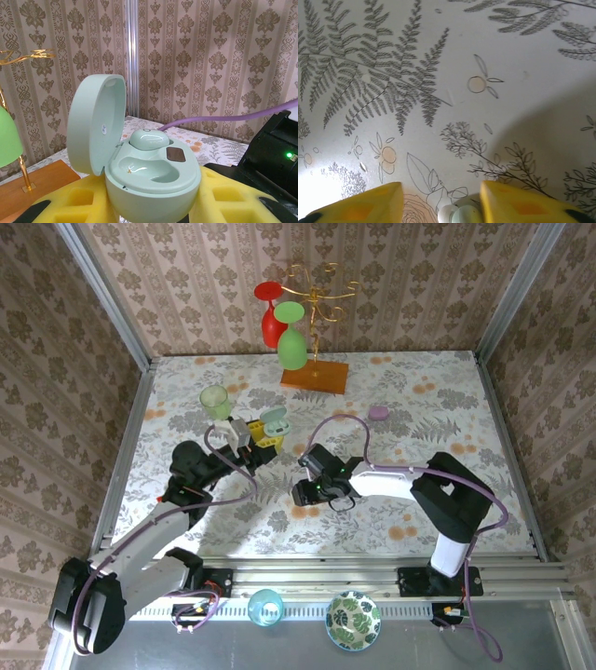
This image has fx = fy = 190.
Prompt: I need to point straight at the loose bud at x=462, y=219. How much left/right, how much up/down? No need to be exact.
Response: right by 10 mm, then down by 14 mm

